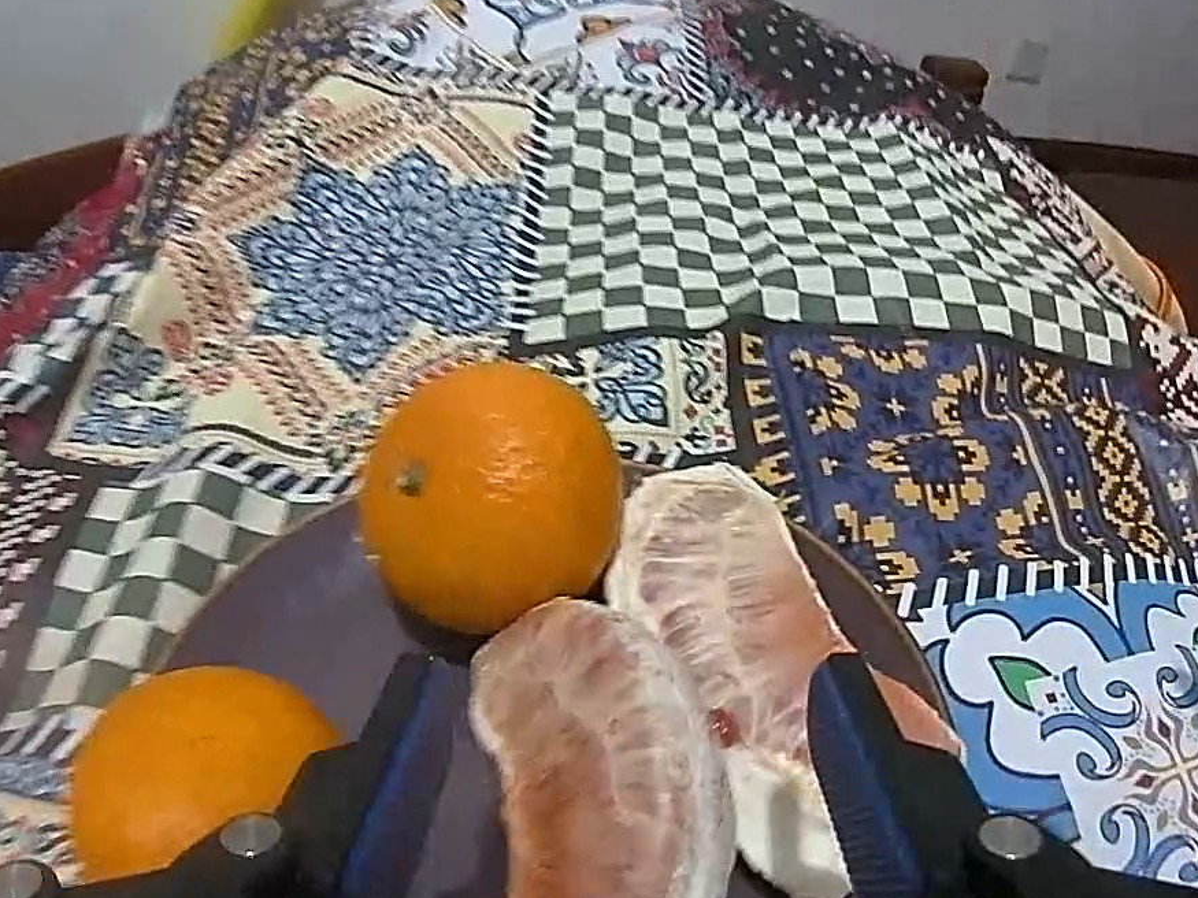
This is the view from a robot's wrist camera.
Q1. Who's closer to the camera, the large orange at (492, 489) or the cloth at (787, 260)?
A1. The large orange

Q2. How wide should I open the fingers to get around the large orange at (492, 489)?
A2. 62 millimetres

